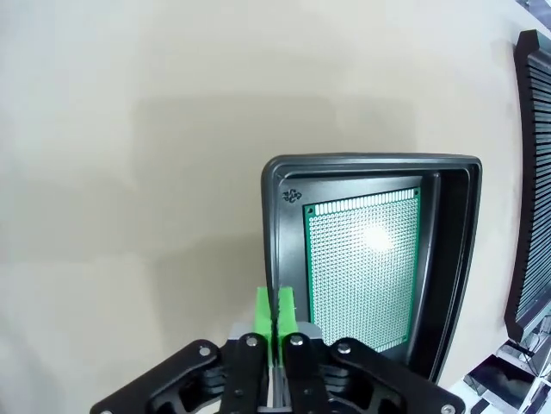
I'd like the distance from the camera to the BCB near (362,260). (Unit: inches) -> 6.6
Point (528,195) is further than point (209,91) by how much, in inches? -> 6.2
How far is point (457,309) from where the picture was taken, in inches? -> 6.6
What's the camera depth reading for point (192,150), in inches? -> 7.3
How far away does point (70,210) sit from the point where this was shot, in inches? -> 6.4
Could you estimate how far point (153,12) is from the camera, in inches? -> 6.2
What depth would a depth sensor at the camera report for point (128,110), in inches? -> 6.6
